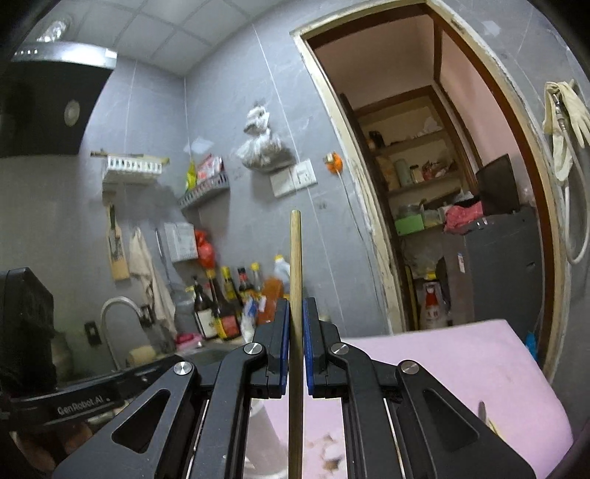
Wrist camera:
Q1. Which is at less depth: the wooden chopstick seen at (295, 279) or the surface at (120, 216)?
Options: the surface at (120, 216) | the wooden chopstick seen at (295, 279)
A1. the wooden chopstick seen at (295, 279)

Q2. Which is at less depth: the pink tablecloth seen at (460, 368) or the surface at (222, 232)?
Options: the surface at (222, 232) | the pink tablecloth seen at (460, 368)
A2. the pink tablecloth seen at (460, 368)

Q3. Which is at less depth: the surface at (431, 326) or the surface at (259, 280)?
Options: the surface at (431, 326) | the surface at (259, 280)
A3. the surface at (259, 280)

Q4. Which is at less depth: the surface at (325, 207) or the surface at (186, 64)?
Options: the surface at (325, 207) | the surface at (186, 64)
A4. the surface at (325, 207)

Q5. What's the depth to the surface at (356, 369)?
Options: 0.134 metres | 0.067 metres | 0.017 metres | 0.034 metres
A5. 0.067 metres

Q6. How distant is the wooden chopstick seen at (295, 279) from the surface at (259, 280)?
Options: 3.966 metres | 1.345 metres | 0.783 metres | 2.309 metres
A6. 0.783 metres

